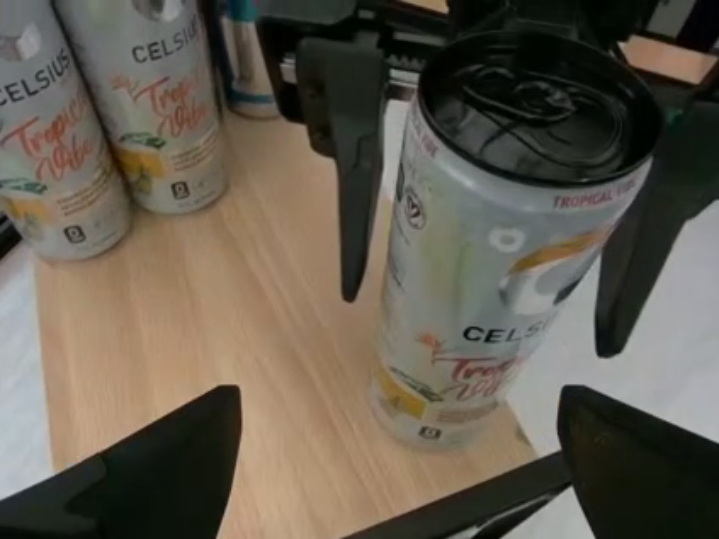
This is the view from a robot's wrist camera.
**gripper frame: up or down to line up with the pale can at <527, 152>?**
up

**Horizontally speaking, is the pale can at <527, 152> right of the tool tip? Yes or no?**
yes

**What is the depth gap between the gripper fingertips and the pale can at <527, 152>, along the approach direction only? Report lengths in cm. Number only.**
2.3

